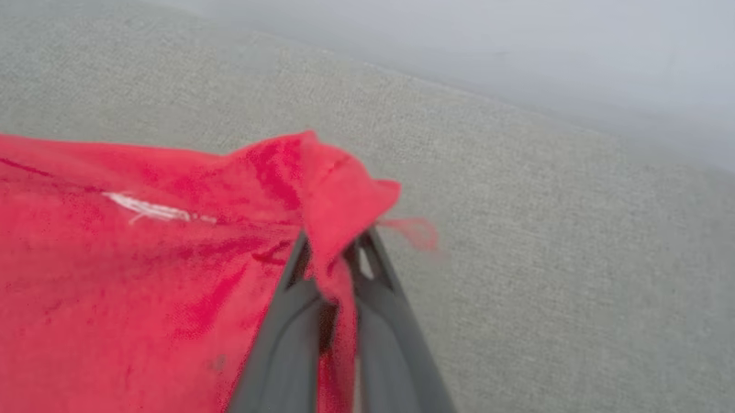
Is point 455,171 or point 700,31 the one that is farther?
point 700,31

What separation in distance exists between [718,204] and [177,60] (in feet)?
1.35

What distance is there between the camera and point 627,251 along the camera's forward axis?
0.29m

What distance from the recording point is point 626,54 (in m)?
0.45

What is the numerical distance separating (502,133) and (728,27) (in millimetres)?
251

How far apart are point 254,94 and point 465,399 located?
0.24 meters

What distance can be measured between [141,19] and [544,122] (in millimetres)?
339

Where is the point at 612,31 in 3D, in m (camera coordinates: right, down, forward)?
(0.232, -0.167, 0.435)

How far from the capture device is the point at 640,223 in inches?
12.11

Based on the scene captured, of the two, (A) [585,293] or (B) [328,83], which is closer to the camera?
(A) [585,293]

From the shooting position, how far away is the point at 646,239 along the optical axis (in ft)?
0.99

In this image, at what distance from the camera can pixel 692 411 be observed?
0.25 meters

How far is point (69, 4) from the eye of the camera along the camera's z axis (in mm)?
365

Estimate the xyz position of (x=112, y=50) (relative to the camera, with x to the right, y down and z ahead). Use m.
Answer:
(-0.204, -0.125, 0.337)

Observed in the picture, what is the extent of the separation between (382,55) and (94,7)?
30.4 centimetres

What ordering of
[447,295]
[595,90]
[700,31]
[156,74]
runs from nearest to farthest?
[447,295]
[156,74]
[700,31]
[595,90]

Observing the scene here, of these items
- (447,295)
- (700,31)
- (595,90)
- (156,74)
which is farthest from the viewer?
(595,90)

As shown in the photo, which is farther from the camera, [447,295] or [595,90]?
[595,90]

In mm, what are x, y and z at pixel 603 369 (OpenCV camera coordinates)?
(128, 89, 255)

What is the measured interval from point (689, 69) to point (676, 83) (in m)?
0.02

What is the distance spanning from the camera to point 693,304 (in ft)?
0.93

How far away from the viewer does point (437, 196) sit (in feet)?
0.97

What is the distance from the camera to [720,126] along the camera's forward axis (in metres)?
0.49
